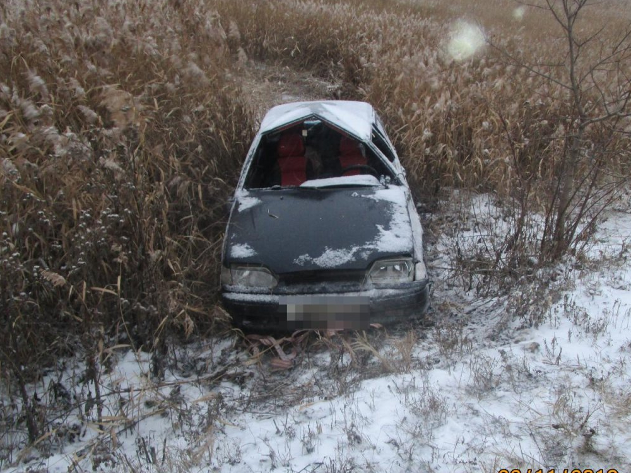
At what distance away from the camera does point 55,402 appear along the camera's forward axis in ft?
9.88

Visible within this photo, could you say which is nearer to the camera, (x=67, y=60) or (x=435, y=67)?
(x=67, y=60)

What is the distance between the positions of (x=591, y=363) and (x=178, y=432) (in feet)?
8.41

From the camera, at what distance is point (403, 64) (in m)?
7.40

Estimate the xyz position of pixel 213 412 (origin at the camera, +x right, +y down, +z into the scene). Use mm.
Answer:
(-613, 1062, 2884)

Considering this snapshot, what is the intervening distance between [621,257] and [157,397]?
398 centimetres

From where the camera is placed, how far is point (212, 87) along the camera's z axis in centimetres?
601

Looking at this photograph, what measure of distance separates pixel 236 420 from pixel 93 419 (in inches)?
34.9

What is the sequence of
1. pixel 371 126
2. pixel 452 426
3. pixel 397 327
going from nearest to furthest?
pixel 452 426 → pixel 397 327 → pixel 371 126

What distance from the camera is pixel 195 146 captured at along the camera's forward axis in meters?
5.22

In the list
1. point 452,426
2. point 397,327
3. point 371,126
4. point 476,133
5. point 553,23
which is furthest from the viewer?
point 553,23

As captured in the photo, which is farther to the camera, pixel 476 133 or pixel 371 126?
pixel 476 133

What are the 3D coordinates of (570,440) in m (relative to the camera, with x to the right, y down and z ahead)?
(1.29, 1.03, 2.32)

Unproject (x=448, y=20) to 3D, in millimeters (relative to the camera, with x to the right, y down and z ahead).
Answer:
(3557, -5724, 12909)

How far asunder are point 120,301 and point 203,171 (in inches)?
79.5

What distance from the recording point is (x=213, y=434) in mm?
2708

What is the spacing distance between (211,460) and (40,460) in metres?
1.00

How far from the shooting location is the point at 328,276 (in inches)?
127

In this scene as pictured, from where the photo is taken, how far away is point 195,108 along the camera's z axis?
17.9 feet

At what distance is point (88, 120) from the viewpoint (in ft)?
13.5

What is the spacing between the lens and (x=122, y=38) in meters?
5.78

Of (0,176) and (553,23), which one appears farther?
(553,23)

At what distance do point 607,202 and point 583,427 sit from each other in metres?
2.47
